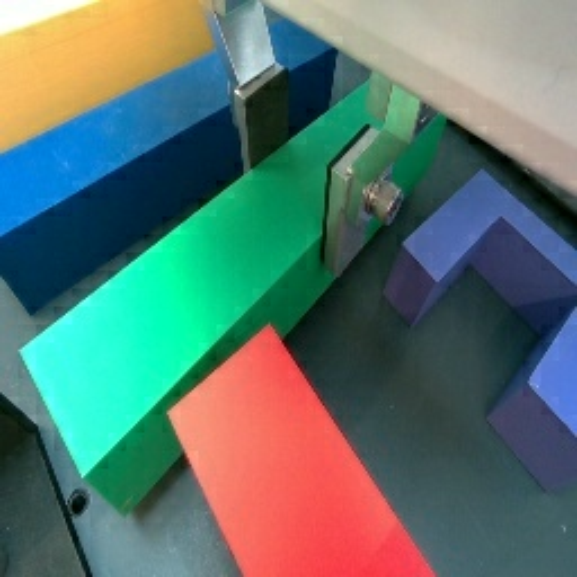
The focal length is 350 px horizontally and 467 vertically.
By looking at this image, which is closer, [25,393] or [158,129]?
[25,393]

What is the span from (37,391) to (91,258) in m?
0.050

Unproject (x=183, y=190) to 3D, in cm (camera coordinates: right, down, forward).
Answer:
(-5.2, -3.9, 18.7)

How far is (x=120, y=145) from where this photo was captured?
0.159 metres

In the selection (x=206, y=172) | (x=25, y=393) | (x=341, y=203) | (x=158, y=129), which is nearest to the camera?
(x=341, y=203)

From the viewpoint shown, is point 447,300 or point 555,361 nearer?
point 555,361

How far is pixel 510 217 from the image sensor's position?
0.553 ft

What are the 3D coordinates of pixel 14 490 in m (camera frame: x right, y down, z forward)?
(-0.095, 0.054, 0.124)

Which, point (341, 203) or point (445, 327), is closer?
point (341, 203)

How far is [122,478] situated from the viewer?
11.3cm

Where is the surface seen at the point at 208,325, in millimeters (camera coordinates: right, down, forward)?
(-25, 10, 120)

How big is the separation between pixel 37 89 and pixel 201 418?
0.186 meters

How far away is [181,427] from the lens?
3.05 inches

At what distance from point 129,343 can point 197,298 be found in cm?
2.5

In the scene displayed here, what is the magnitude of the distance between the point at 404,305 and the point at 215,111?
4.63 inches

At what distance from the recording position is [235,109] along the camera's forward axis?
5.81 inches

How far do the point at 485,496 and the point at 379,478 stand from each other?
0.142 ft

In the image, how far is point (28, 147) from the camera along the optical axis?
155 millimetres

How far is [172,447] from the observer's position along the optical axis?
13.0 centimetres

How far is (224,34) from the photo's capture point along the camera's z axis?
129 millimetres

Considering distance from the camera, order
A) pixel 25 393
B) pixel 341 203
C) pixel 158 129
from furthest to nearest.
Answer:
pixel 158 129 → pixel 25 393 → pixel 341 203

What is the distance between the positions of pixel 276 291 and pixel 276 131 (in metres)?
0.062

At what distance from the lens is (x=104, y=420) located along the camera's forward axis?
10.4 centimetres
